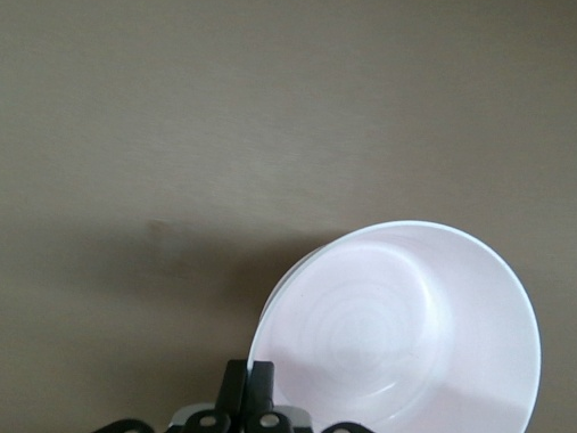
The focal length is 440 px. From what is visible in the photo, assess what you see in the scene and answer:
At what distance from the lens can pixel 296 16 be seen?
223 mm

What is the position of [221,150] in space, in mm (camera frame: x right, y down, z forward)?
(-34, -33, 225)

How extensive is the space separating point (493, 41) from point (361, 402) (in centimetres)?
19.2

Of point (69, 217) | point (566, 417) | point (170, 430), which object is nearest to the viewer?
point (170, 430)

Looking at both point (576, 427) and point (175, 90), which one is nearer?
point (175, 90)

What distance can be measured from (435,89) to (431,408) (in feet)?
0.504

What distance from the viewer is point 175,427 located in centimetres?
12.0

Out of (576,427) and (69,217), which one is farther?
(576,427)

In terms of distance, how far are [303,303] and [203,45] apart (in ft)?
0.448

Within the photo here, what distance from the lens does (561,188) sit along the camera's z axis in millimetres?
237

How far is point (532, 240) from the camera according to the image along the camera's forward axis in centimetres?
23.7

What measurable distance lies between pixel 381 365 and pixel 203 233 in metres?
0.107

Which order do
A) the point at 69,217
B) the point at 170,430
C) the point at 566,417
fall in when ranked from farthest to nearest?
the point at 566,417, the point at 69,217, the point at 170,430

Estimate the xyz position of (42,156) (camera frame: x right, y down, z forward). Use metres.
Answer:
(-0.124, -0.030, 0.217)

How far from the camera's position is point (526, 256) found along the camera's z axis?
0.779ft

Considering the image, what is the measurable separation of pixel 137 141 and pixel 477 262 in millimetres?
167

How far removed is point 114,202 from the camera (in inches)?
8.71

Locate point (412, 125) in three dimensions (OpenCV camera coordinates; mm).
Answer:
(64, -47, 229)

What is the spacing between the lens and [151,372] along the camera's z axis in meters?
0.224

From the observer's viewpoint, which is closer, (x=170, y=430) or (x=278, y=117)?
(x=170, y=430)

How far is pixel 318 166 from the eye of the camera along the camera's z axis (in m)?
0.229

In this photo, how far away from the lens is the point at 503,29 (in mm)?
231

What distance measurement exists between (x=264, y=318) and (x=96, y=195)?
0.117 m
